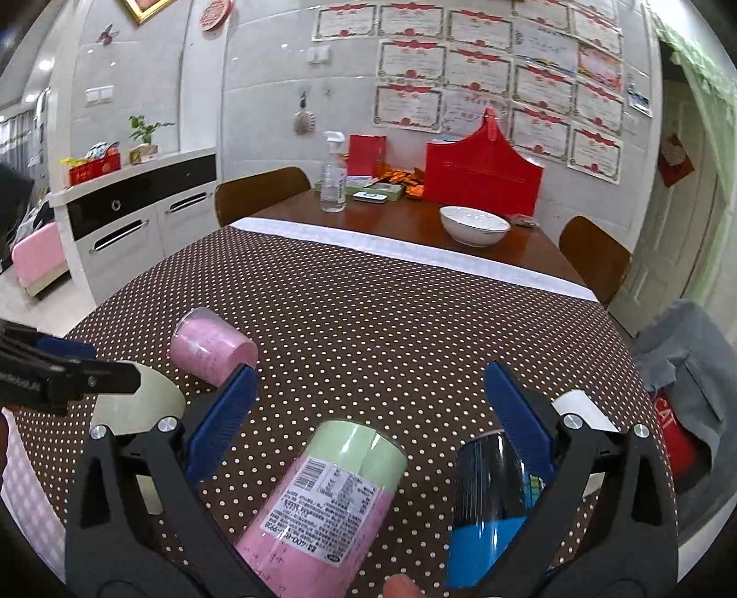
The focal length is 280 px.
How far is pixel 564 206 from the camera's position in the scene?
0.958 meters

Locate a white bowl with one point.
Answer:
(474,225)

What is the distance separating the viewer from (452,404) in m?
0.249

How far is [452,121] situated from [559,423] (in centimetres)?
114.8

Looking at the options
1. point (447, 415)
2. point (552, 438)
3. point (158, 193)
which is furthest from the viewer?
point (158, 193)

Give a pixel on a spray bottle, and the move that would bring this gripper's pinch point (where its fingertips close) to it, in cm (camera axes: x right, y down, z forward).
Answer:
(334, 175), offset (-9.2, -32.6, 57.6)

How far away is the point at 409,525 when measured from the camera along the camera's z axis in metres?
0.150

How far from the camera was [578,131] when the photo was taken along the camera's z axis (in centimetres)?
78.9

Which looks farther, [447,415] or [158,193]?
[158,193]

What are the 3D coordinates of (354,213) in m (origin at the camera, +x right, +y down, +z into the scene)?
(-0.038, -0.191, 0.737)

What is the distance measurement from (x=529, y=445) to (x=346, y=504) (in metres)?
0.100

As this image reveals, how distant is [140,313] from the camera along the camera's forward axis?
1.019 ft

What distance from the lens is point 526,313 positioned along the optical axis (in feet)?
1.285

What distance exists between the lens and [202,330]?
223 millimetres

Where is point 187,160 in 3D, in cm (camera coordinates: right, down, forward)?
(-86.6, -59.8, 106.7)

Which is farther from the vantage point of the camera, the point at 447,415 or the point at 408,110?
the point at 408,110

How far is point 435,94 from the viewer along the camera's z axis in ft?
2.985

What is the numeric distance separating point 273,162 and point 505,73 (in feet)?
3.618

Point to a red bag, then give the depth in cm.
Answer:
[481,170], 84.2 cm

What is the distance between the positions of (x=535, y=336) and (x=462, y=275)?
0.571 ft
